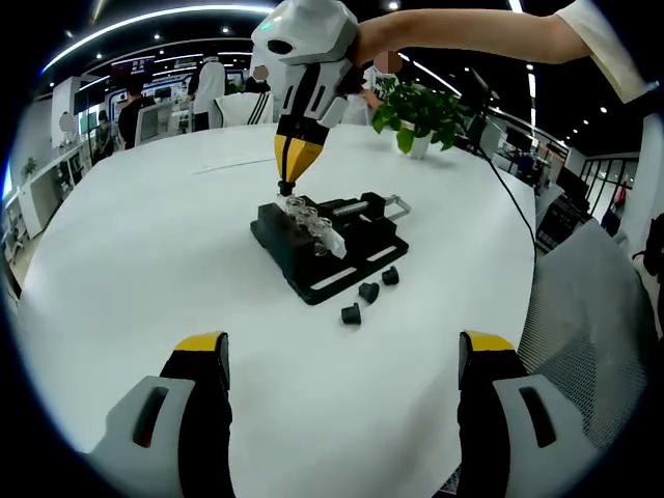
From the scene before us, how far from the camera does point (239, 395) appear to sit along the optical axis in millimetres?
110

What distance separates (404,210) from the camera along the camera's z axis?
37.1 cm

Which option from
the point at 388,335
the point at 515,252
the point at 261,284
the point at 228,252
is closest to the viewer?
the point at 388,335

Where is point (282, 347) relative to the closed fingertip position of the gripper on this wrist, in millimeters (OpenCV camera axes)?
(-47, 21, 34)

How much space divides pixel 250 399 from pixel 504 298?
0.994 ft

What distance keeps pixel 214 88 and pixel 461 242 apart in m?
2.160

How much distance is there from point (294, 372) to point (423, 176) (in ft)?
1.939

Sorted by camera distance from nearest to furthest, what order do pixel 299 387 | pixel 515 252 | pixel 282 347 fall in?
pixel 299 387 < pixel 282 347 < pixel 515 252

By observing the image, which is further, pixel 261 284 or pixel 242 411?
pixel 261 284

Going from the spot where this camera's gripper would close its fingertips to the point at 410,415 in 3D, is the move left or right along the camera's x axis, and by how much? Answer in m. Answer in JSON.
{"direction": "right", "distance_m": 0.047}

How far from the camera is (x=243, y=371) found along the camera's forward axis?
125 mm

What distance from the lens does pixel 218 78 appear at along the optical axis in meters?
1.328

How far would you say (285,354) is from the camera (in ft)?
0.476

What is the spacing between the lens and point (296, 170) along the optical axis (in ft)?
0.648

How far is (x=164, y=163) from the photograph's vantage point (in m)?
0.434

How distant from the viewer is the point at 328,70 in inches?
5.90

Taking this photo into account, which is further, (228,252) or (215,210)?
(215,210)

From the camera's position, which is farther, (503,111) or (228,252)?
(503,111)

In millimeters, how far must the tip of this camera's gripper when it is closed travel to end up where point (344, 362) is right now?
45

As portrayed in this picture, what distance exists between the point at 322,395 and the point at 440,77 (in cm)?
576.5

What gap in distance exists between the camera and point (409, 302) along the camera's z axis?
205 mm

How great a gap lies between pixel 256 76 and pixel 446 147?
3280 millimetres

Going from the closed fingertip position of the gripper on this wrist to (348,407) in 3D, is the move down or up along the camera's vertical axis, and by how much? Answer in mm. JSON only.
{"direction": "down", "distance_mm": 53}

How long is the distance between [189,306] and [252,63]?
5170 millimetres

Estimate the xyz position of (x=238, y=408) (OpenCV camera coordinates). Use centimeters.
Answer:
(-6.7, 10.9, 10.2)

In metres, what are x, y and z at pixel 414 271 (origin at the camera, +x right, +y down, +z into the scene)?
(0.087, 0.034, 0.245)

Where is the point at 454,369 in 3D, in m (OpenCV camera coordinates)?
(0.099, 0.109, 0.146)
